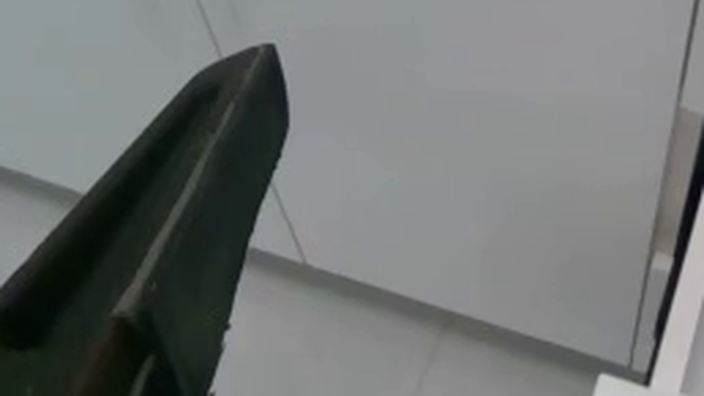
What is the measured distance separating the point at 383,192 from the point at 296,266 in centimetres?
34.4

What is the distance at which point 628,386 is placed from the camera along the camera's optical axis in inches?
19.40

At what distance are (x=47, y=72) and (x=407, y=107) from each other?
379 mm

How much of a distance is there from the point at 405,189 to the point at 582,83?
0.832ft

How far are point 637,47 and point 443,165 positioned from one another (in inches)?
9.57

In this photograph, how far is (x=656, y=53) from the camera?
1.746 feet

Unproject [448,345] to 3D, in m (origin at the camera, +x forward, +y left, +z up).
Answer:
(1.057, -0.113, -0.169)

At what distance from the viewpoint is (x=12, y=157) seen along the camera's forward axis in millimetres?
1101

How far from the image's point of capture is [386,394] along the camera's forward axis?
104.3 cm

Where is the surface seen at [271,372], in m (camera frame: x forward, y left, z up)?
(1.082, 0.086, -0.195)

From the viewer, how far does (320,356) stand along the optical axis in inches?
42.48

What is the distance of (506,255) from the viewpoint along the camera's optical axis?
0.82 meters

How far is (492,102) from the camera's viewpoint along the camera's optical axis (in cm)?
65.0

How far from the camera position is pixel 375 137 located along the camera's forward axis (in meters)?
0.76

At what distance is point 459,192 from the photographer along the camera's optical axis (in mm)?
770

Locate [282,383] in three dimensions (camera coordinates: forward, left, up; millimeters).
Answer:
(1074, 73, -207)
